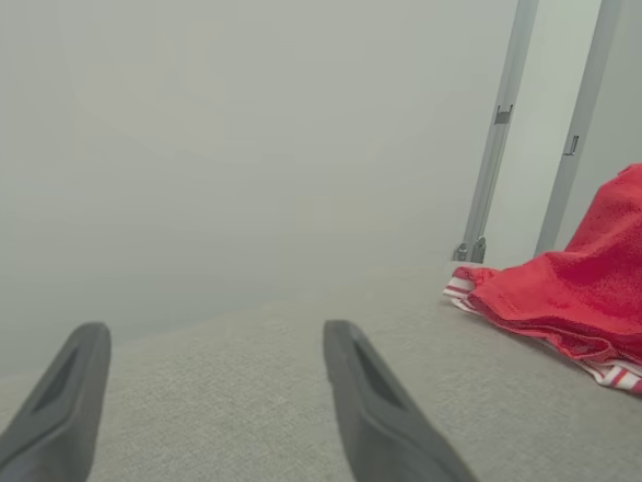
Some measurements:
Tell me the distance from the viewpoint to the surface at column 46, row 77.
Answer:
roughly 52.5 cm
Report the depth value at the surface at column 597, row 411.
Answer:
roughly 33.3 cm
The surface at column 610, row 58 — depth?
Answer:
roughly 99.1 cm
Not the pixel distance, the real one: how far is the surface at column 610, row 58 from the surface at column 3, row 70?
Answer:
roughly 92.5 cm
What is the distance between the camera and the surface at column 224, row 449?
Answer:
roughly 25.2 cm
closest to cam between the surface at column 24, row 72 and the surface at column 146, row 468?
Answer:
the surface at column 146, row 468
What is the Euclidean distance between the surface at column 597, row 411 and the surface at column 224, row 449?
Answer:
roughly 22.1 cm
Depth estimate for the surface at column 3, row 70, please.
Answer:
roughly 49.4 cm
